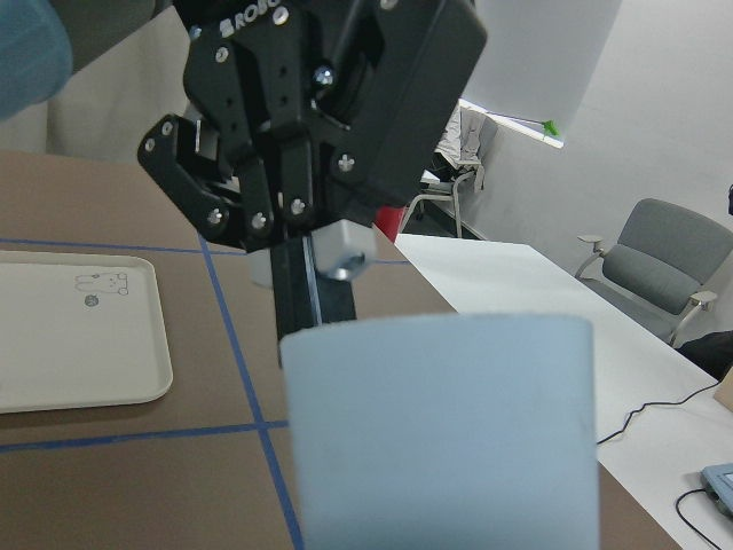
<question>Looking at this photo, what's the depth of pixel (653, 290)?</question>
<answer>About 2.351 meters from the camera.</answer>
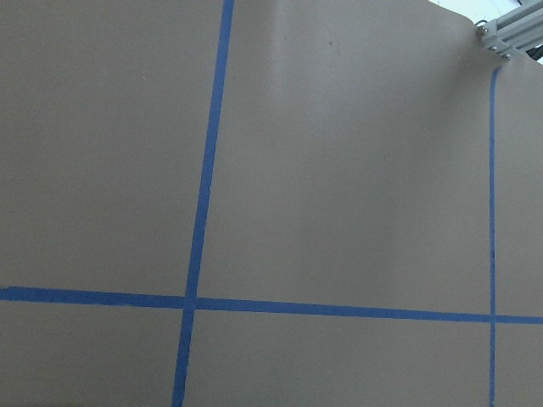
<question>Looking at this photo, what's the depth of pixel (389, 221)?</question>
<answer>About 0.442 meters from the camera.</answer>
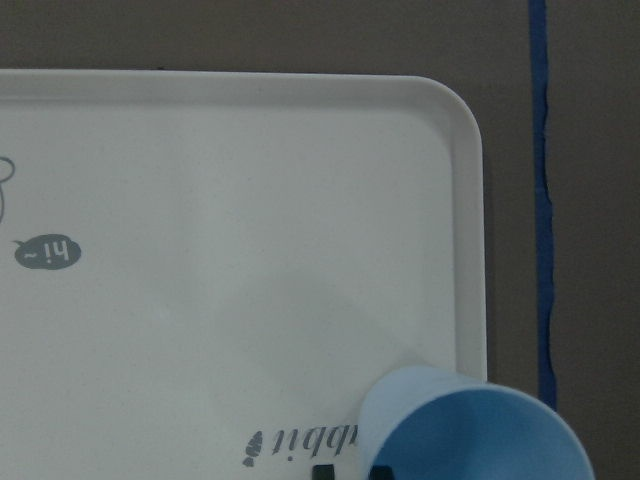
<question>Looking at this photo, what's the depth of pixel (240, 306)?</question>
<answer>About 0.222 meters from the camera.</answer>
